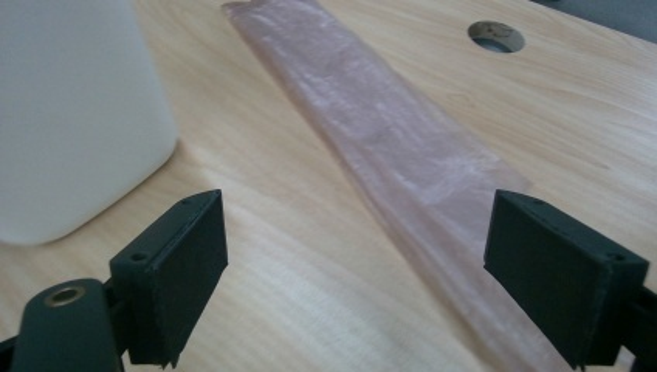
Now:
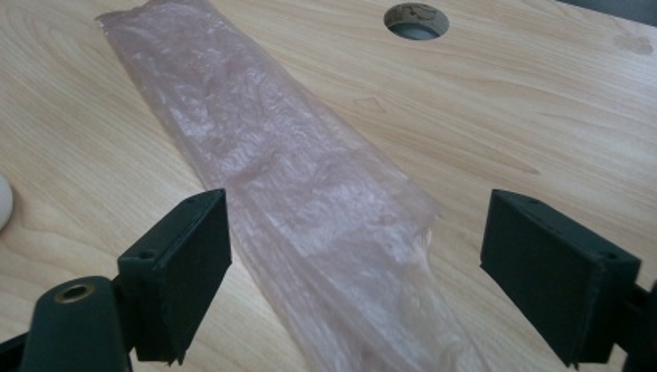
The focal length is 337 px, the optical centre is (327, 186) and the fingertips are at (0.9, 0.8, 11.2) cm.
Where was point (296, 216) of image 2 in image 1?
[415, 175]
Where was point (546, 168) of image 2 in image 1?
[615, 165]
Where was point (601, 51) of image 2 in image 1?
out of view
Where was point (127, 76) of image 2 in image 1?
[252, 54]
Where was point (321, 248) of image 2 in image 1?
[437, 201]
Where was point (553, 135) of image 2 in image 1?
[621, 140]
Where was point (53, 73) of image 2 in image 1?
[191, 46]
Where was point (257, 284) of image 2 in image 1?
[383, 226]
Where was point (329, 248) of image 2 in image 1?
[445, 201]
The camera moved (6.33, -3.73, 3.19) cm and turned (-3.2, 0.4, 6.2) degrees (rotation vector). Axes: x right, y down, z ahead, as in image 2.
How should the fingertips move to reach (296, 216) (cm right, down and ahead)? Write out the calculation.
Same point in image 1: (415, 175)
Lens distortion: small
Corrected for the turn = (415, 175) rotated by (3.2, -0.4, -6.2) degrees = (410, 147)
Disparity in x = 410 − 296 = 114 px
Pixels from centre = 410 − 327 = 83 px
Depth = (focal length × move right − pixels from centre × move ahead) ÷ disparity = (337 × 6.33 − 83 × 3.19) ÷ 114 = (2133.21 − 264.77) ÷ 114 = 1868.44 ÷ 114 = 16.4 cm
Right of the camera = (x − centre x) × depth ÷ focal length = (296 − 327) × 16.4 ÷ 337 = -1.5 cm
Down from the camera = (y − centre y) × depth ÷ focal length = (216 − 186) × 16.4 ÷ 337 = 1.5 cm
Offset = (right, down, depth) − fingertips = (-1.5, 1.5, 16.4) − (0.9, 0.8, 11.2) = (-2.4, 0.7, 5.2) cm
Between the fingers? no
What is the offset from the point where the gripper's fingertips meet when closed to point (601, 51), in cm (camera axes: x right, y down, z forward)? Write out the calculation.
Same point in image 1: out of view, so can't triangulate
Depth ≈ 24.0 cm
Right of the camera ≈ 19.8 cm
Down from the camera ≈ -9.7 cm
Offset = (right, down, depth) − fingertips = (19.8, -9.7, 24.0) − (0.9, 0.8, 11.2) = (18.9, -10.5, 12.8) cm
Between the fingers? no
